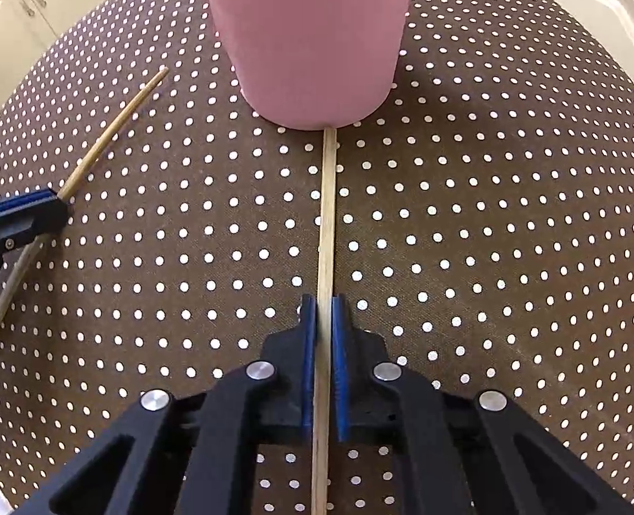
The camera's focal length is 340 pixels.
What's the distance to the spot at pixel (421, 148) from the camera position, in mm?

About 144mm.

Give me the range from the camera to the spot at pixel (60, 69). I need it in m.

About 0.176m.

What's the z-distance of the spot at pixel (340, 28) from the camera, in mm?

About 87mm.

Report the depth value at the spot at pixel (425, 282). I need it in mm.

About 129mm.

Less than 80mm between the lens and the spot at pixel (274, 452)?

No.

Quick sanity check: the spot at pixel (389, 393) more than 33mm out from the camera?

Yes.

